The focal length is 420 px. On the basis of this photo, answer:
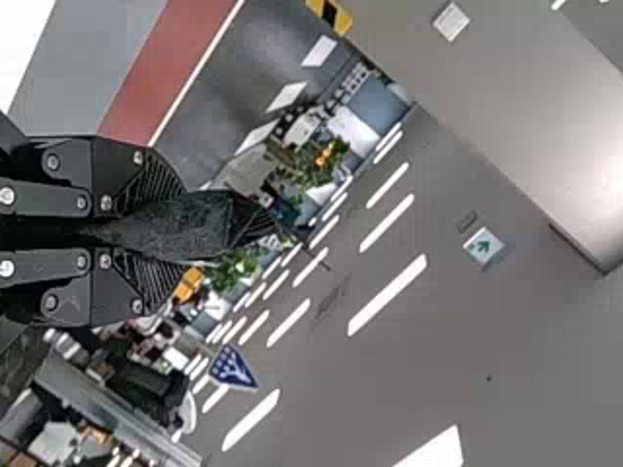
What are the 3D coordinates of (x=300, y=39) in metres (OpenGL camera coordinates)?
(-0.135, 2.464, -5.320)

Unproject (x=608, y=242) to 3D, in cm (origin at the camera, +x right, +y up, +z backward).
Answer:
(156.8, -4.6, -217.0)

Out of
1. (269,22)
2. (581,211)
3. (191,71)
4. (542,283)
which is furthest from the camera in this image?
(269,22)

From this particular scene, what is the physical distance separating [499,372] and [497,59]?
5.658 ft

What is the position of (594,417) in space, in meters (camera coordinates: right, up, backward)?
(1.218, -0.792, -1.768)

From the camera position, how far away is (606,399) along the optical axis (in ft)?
5.823

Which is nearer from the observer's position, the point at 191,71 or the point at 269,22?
the point at 191,71

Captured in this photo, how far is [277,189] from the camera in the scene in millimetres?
12237

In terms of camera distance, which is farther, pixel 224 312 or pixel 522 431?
pixel 224 312

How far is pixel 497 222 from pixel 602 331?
5.966 feet

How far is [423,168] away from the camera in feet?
23.918

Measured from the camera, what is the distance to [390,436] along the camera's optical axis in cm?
289.6

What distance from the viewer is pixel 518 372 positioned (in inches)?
90.77

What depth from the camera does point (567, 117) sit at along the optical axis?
2.006m

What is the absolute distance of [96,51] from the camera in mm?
1950

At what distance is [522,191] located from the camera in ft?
7.079

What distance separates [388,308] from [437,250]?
805 mm

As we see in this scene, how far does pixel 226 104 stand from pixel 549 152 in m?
3.439

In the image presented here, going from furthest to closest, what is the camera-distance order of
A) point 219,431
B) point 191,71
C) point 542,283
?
point 219,431
point 191,71
point 542,283

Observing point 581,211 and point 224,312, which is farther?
point 224,312

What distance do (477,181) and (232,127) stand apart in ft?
10.429

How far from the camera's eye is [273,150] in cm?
906.6

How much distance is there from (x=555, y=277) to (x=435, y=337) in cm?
105.1
